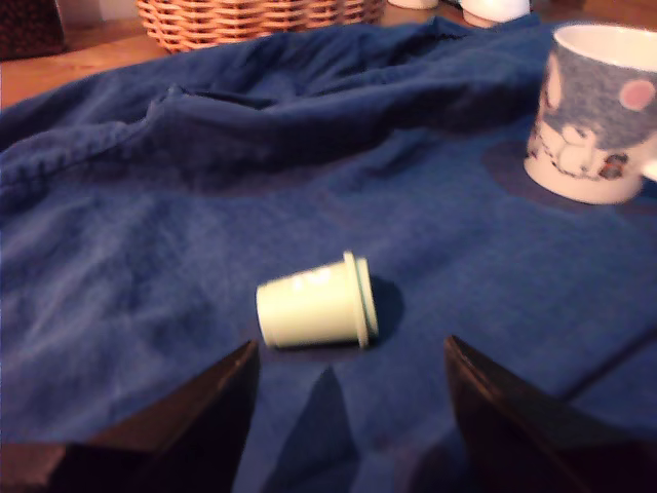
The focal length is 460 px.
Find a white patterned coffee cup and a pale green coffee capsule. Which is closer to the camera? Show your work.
White patterned coffee cup: pixel (596, 114), depth ~ 24.3 cm
Pale green coffee capsule: pixel (317, 302), depth ~ 16.7 cm
Depths: 16.7 < 24.3
Answer: pale green coffee capsule
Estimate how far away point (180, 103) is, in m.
0.226
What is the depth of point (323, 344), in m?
0.179
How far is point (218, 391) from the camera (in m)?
0.097
